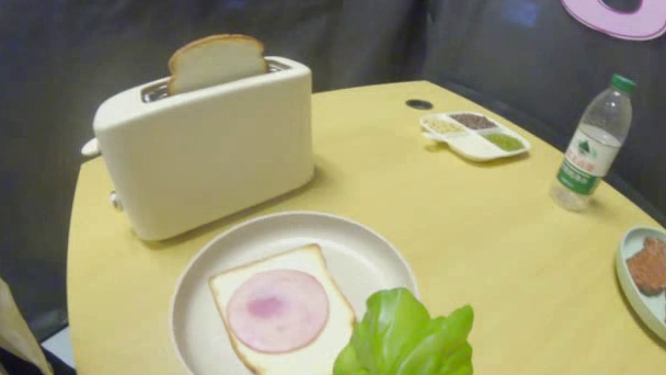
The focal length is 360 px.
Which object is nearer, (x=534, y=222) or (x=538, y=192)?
(x=534, y=222)

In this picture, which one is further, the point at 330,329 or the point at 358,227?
the point at 358,227

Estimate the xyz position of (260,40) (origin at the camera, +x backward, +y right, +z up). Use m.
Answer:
(-0.845, -0.201, 0.445)

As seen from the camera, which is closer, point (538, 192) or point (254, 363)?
point (254, 363)

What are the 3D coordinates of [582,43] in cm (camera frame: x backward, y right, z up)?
(-54.1, 44.8, 37.8)

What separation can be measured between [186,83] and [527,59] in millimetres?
696

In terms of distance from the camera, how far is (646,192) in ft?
1.62

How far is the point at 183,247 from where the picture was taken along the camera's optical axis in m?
0.37

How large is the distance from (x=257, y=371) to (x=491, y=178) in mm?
414

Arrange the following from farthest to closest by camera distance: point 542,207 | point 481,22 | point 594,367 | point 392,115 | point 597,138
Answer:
point 481,22, point 392,115, point 542,207, point 597,138, point 594,367

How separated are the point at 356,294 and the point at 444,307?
83 mm

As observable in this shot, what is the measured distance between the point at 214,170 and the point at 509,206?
35.3cm

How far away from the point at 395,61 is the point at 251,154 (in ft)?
2.40

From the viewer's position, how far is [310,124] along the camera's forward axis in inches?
15.63

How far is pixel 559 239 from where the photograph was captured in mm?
370

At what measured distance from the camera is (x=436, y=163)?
504mm

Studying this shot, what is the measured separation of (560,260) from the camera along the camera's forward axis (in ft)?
1.12

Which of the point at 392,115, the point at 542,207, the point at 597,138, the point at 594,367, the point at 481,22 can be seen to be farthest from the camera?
the point at 481,22

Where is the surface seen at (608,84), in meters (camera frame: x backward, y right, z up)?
(-0.518, 0.488, 0.273)

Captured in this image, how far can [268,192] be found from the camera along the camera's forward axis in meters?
0.41

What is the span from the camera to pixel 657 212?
47.4 cm

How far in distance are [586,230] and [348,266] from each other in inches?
12.69

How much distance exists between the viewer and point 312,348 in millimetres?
235
